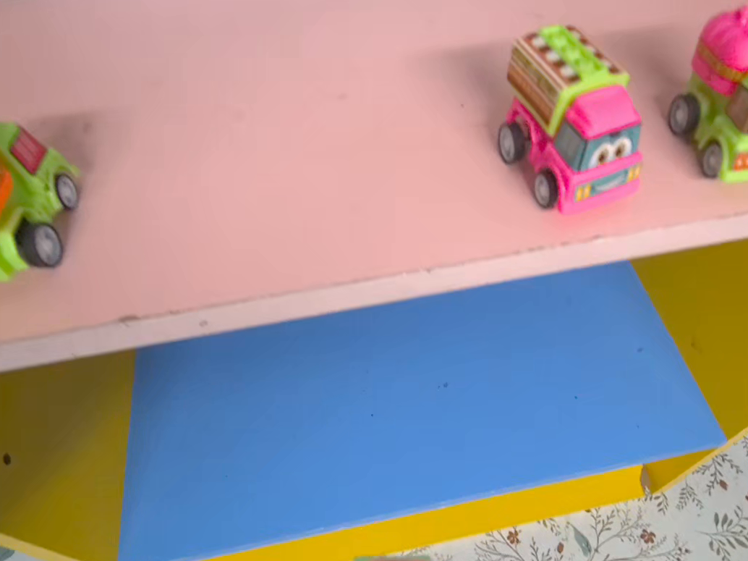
* **width (the pink truck at <571, 119>):** 4.4cm
* **the pink truck at <571, 119> depth estimate:** 14.4cm
